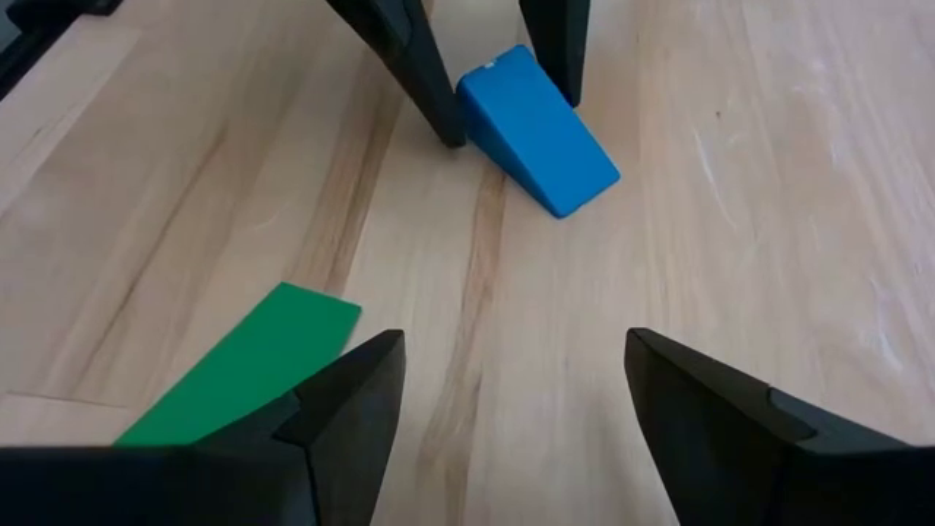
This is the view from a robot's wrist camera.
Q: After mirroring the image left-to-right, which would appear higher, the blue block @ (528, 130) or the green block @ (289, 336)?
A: The blue block.
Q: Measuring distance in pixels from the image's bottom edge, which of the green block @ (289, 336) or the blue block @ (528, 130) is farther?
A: The blue block.
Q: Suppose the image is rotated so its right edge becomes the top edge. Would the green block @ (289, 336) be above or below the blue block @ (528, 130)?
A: Below.
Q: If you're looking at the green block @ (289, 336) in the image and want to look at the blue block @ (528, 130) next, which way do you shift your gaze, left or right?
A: Right.
